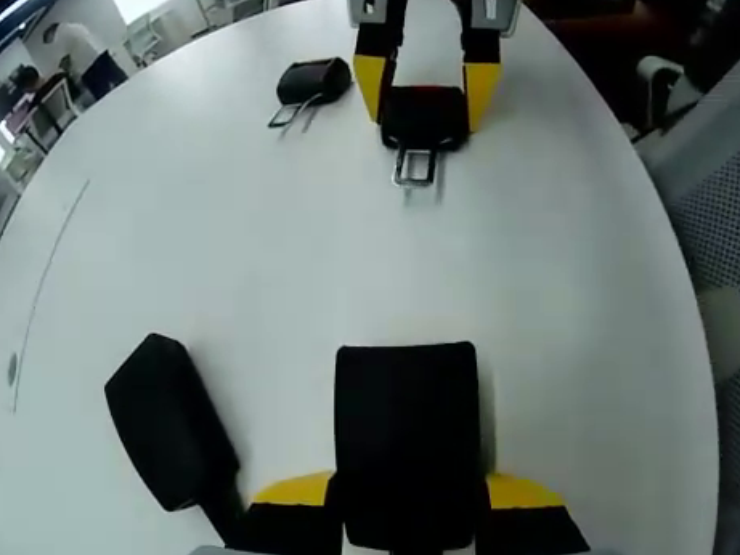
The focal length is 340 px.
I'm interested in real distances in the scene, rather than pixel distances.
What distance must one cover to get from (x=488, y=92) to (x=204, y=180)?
196 mm

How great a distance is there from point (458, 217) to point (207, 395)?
15.0cm

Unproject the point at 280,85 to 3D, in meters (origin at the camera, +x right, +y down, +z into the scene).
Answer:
(-0.073, -0.151, 0.231)

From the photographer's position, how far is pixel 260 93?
0.264 metres

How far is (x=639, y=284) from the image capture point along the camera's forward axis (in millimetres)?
128

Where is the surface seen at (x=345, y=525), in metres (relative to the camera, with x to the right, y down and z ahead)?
(-0.010, 0.082, 0.092)

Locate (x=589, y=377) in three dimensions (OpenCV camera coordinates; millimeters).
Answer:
(91, 40, 116)

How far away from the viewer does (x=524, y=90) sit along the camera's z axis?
0.675 feet

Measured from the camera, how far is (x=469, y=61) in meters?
0.161

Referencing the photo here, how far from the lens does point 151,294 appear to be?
0.183 metres

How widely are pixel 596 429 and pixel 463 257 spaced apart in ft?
0.318

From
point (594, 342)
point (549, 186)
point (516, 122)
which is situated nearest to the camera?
point (594, 342)

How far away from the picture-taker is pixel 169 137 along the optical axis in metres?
0.272

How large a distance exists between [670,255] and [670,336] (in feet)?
0.157

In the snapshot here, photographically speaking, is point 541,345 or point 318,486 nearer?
point 318,486

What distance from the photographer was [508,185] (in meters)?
0.167

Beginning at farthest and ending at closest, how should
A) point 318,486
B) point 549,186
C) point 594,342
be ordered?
1. point 549,186
2. point 594,342
3. point 318,486

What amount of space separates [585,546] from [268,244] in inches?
7.18

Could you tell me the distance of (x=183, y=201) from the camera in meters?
0.215

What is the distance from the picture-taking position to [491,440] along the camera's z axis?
4.51 inches

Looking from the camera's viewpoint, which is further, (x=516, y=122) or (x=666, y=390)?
(x=516, y=122)

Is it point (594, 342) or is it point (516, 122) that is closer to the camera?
point (594, 342)

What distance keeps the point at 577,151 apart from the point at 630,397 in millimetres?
146
